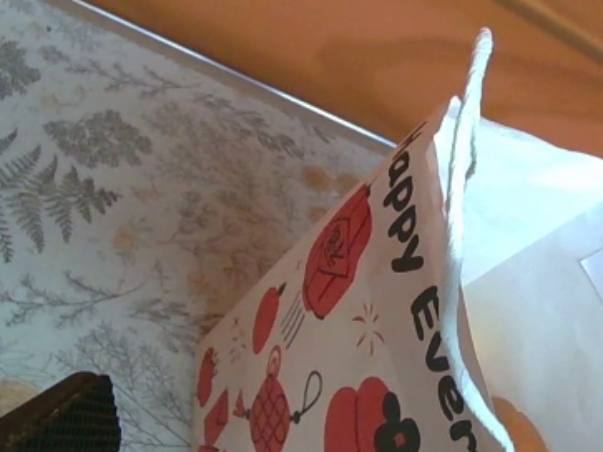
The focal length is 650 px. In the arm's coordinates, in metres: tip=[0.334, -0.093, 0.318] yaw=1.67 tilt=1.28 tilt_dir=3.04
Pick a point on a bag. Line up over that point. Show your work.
Bag: at (354, 451)
Where the gripper would land: below the picture
Offset right in the picture ≈ 0.070 m
Offset up in the picture ≈ 0.046 m
Picture right, in the arm's axes = (cos(yaw), sin(yaw)) = (cos(1.67), sin(1.67)) = (-0.099, 0.995)
Picture up, in the arm's axes = (-sin(yaw), cos(yaw)) = (-0.995, -0.099)
Move = offset right · picture right + offset up · picture up = 0.070 · (-0.099, 0.995) + 0.046 · (-0.995, -0.099) = (-0.053, 0.065) m
New position = tip + move = (0.334, -0.093) + (-0.053, 0.065) = (0.281, -0.028) m
Distance to move = √((-0.053)² + 0.065²) = 0.084 m
Already lined up (within 0.02 m)? 0.084 ≥ 0.02, so no
